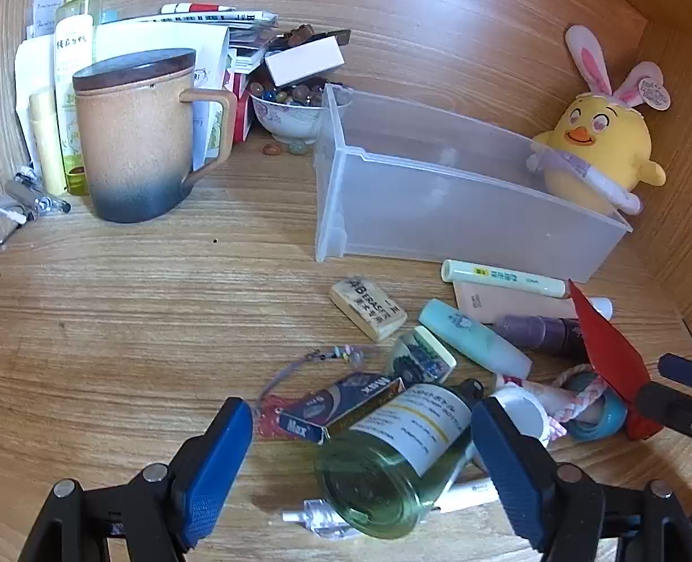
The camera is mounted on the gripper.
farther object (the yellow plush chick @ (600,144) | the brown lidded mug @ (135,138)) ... the yellow plush chick
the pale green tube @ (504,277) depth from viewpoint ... 9.1 inches
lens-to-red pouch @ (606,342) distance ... 5.4 inches
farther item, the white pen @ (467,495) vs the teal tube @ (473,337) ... the teal tube
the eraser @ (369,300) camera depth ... 7.6 inches
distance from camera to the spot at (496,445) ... 3.2 inches
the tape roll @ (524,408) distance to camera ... 5.6 inches
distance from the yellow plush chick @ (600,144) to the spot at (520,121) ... 5.5 inches
